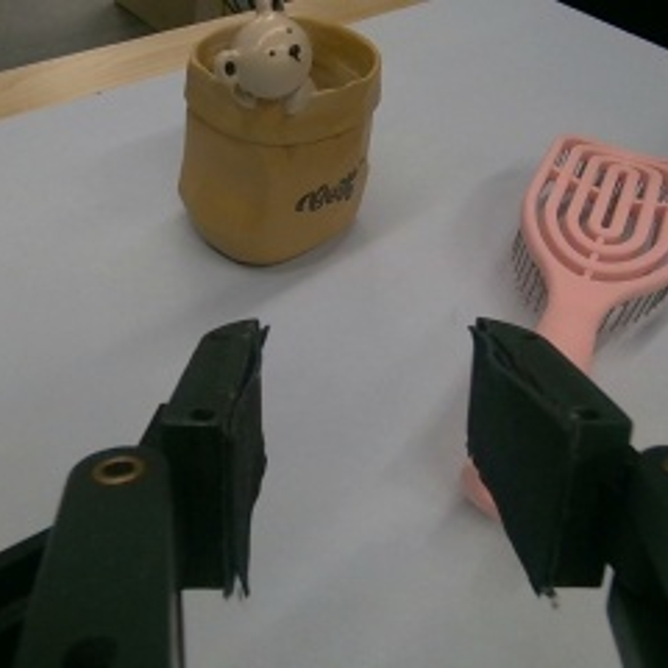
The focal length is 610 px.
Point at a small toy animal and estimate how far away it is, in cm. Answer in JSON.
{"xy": [265, 57], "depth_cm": 19.4}
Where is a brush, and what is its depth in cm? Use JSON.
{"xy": [608, 235], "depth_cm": 25.2}
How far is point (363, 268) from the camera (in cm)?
27.3
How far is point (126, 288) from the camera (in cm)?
25.2
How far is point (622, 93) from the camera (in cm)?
40.9
